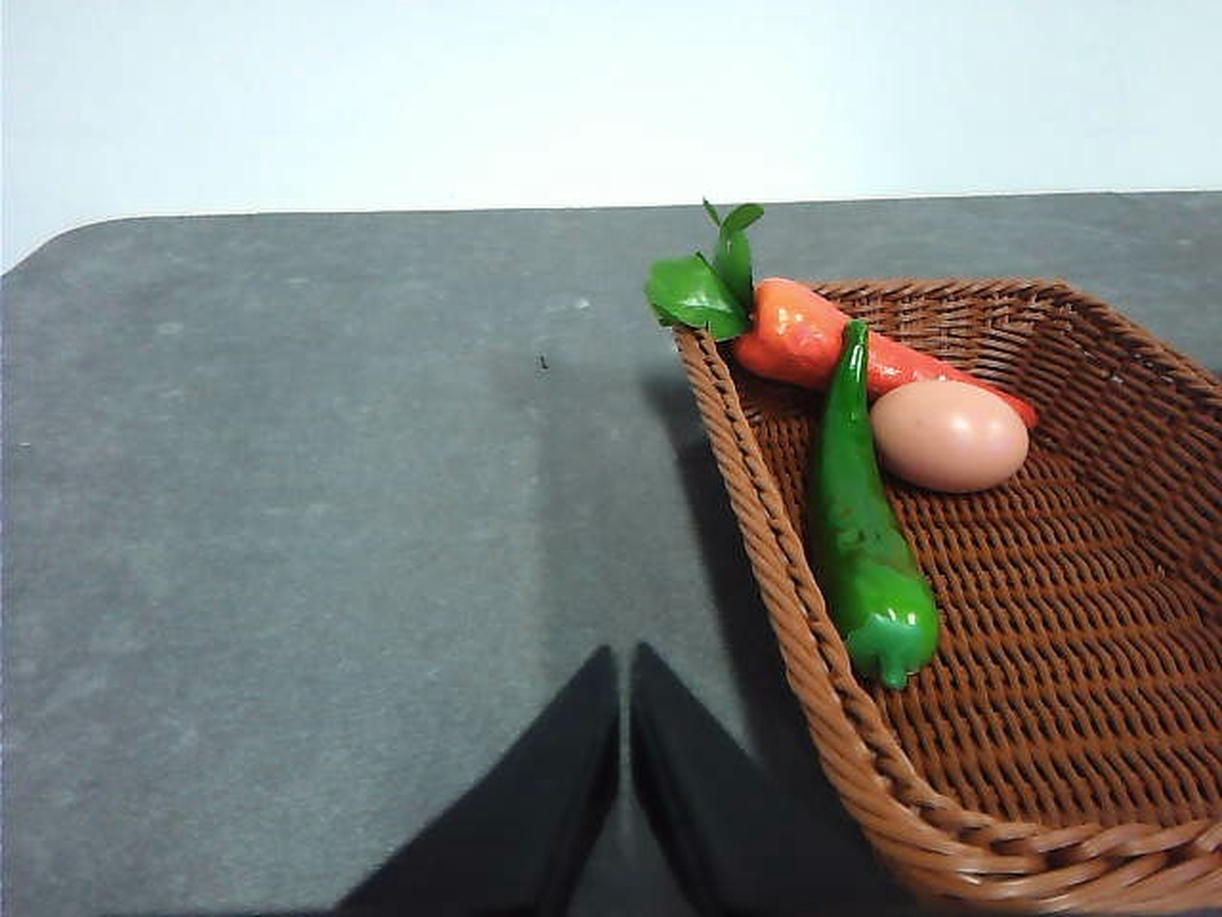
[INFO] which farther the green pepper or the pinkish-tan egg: the pinkish-tan egg
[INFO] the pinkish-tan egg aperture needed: 5.8 cm
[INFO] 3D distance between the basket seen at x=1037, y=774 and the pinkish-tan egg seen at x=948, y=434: 13.1 cm
